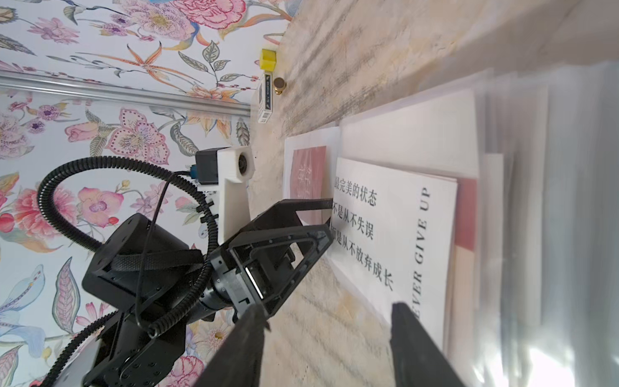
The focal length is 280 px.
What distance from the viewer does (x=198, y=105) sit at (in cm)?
86.0

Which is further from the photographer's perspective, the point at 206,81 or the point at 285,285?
the point at 206,81

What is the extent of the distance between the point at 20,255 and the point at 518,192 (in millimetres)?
971

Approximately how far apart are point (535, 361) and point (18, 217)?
978mm

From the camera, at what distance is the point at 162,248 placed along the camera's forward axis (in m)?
0.263

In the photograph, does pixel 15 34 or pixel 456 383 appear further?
pixel 15 34

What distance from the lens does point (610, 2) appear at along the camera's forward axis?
0.332 feet

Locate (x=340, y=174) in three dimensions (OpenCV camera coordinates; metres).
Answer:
(0.032, -0.020, 0.283)

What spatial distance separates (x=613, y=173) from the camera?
104 mm

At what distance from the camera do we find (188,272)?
0.915ft

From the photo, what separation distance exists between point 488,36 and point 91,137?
932 millimetres

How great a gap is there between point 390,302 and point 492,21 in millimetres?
182

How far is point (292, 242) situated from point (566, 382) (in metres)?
0.166

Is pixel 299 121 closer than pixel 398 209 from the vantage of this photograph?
No

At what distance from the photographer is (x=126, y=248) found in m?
0.243

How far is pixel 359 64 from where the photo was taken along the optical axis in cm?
28.1

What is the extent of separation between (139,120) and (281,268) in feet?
2.575

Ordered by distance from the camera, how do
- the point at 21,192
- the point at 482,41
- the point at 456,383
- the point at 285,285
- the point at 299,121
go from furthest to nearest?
the point at 21,192 → the point at 299,121 → the point at 285,285 → the point at 482,41 → the point at 456,383

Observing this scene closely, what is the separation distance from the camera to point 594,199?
110mm

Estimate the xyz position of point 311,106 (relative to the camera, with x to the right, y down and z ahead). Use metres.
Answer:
(0.003, -0.121, 0.404)

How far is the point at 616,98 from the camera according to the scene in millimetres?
101

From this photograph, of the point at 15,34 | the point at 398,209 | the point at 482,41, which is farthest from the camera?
the point at 15,34

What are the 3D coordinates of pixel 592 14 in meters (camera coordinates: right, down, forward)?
(0.122, -0.071, 0.106)
